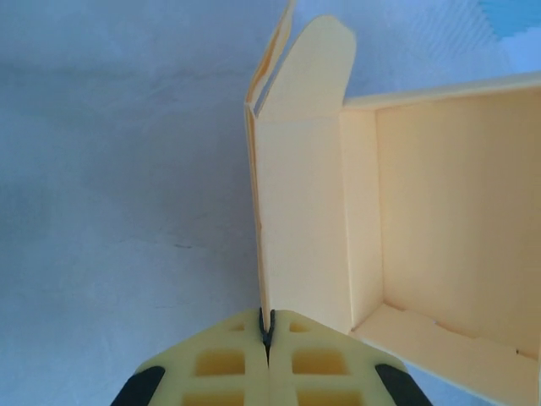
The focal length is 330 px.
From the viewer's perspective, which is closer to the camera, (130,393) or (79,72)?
(130,393)

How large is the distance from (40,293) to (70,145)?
5.5cm

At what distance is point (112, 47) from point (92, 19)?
0.012 metres

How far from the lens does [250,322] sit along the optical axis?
81 mm

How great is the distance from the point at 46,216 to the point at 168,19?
100 mm

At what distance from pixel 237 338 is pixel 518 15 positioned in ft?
1.621

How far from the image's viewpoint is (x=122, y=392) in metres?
0.054

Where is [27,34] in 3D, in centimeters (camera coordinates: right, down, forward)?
(-8.4, -6.0, 11.6)

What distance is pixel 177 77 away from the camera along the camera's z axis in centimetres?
15.1

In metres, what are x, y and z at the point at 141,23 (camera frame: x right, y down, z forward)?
(-0.053, -0.078, 0.141)

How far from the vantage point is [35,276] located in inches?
4.56

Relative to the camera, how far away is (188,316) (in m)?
0.151

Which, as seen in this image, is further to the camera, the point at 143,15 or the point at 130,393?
the point at 143,15

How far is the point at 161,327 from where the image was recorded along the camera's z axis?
0.469 feet

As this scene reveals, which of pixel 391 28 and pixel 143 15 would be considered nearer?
pixel 143 15

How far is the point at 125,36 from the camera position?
137 mm

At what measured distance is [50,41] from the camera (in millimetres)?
121
